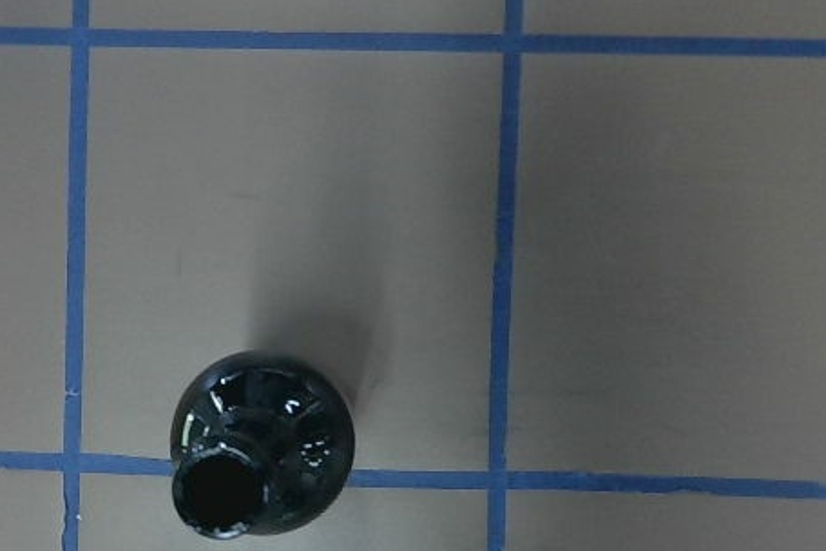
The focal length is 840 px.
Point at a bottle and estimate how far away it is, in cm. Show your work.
Pixel: (258, 406)
Edge pixels: (171, 445), (354, 445)
Size in pixels = 354 - 171 = 183 px
True size ~ 7.0 cm
Distance from the camera = focal length * true size / size in pixels = 840 * 7.0 / 183 = 32.1 cm
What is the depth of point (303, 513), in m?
0.317
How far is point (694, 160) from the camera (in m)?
0.455
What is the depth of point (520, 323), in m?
0.464
